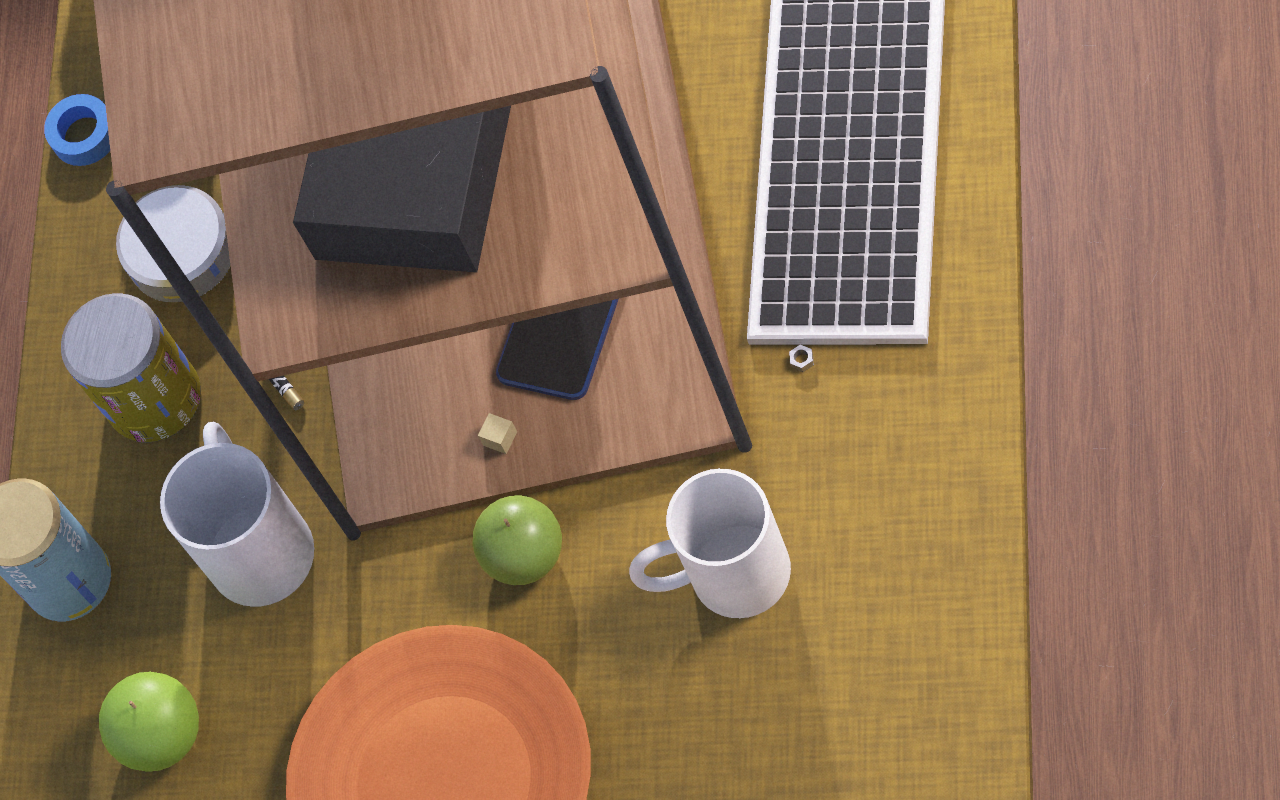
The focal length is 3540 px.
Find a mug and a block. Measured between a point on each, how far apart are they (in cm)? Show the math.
Mug: pixel (227, 509), depth ~ 256.7 cm
Block: pixel (497, 433), depth ~ 253.8 cm
Difference across the image ~ 20.5 cm
Depth difference = 256.7 - 253.8 = 2.9 cm
Distance = sqrt(difference across the image**2 + depth difference**2) = sqrt(20.5**2 + 2.9**2) = 20.7 cm
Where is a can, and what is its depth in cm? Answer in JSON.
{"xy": [49, 553], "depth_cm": 247.4}
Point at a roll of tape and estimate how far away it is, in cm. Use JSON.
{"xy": [69, 116], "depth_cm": 273.5}
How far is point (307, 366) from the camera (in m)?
2.31
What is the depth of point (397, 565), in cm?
254.4
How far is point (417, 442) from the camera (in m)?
2.57
